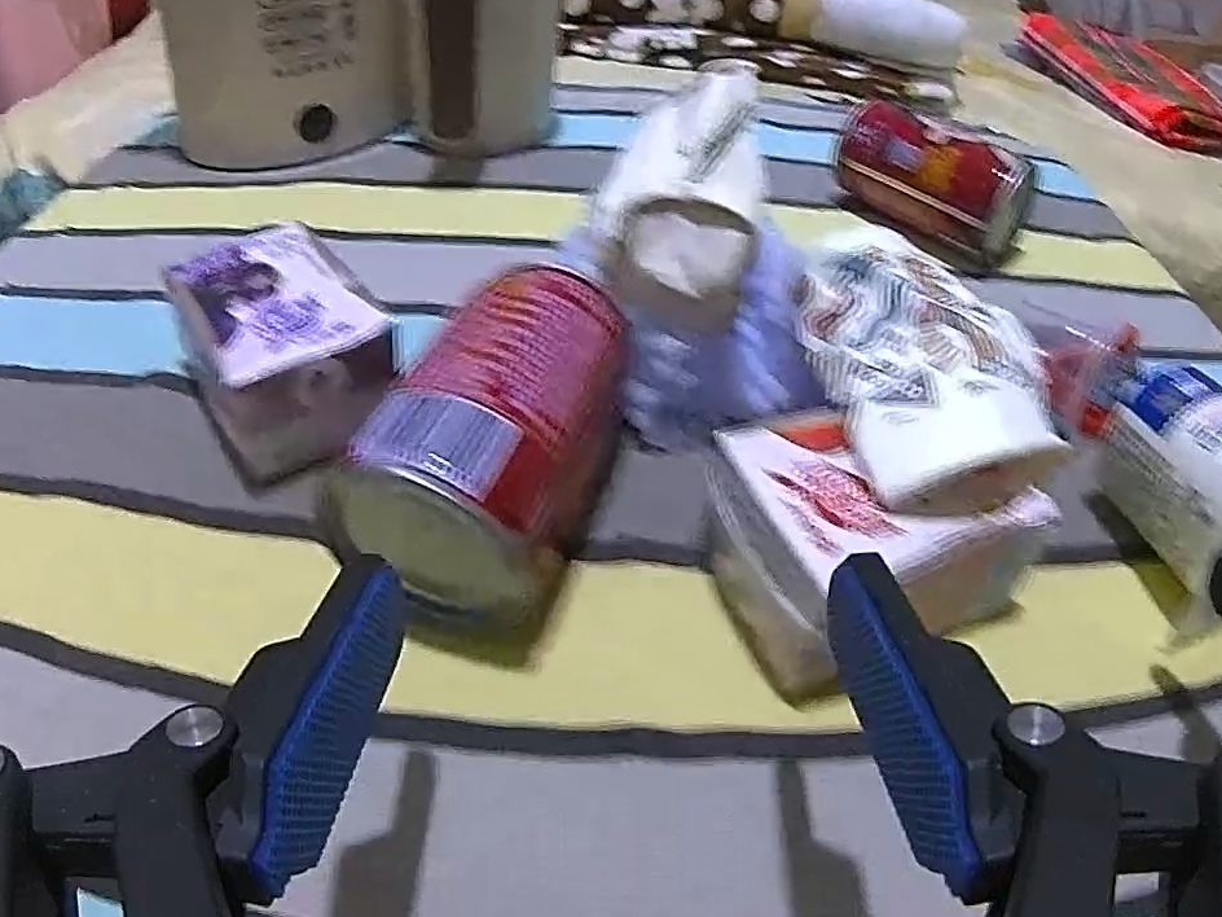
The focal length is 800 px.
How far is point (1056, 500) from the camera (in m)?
0.211
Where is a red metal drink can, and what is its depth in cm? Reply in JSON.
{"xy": [469, 475], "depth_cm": 14.7}
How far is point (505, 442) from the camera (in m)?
0.155
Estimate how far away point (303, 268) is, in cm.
22.2
